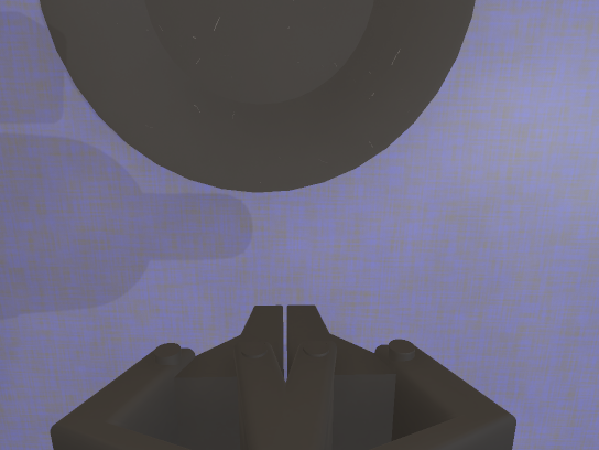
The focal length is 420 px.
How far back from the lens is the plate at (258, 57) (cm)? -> 18.2 centimetres
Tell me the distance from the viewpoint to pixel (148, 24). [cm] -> 17.8 centimetres
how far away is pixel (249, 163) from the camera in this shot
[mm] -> 184 millimetres
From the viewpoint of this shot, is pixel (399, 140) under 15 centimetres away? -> No
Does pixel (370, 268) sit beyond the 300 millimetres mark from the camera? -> No
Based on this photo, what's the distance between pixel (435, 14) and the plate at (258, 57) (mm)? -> 75 millimetres
